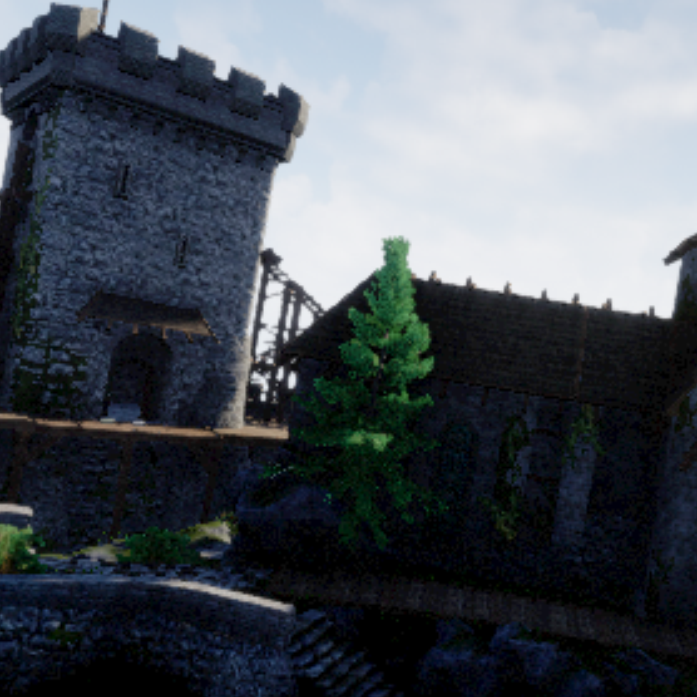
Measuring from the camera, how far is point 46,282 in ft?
123

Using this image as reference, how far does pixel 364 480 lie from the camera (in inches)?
917

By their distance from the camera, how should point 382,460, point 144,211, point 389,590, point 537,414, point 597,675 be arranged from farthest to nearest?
point 144,211 → point 537,414 → point 382,460 → point 389,590 → point 597,675

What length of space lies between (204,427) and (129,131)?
13860 millimetres

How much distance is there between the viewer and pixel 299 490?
906 inches

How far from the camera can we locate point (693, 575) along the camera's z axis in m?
21.0

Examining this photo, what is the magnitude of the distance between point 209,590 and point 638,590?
13.3 metres

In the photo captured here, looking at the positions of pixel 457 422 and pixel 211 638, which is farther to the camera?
pixel 457 422

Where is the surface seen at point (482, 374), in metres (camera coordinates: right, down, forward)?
(4.42, 0.89, 25.29)

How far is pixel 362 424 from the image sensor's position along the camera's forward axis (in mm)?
22969

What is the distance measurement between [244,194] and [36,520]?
57.5 ft

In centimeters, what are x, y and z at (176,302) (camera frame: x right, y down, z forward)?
(-763, -208, 4049)

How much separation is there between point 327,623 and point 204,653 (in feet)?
10.1

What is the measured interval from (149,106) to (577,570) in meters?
27.8

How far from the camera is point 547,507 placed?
2491cm

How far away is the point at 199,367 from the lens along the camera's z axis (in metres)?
41.3

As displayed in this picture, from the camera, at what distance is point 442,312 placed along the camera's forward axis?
2692 centimetres

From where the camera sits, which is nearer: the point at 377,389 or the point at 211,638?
the point at 211,638

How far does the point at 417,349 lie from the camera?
23.7 meters

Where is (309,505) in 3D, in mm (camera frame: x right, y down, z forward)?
(-878, 4401, 22789)

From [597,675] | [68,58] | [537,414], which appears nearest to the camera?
[597,675]

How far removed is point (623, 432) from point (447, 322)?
22.4 feet

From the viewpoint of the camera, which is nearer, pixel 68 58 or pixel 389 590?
pixel 389 590
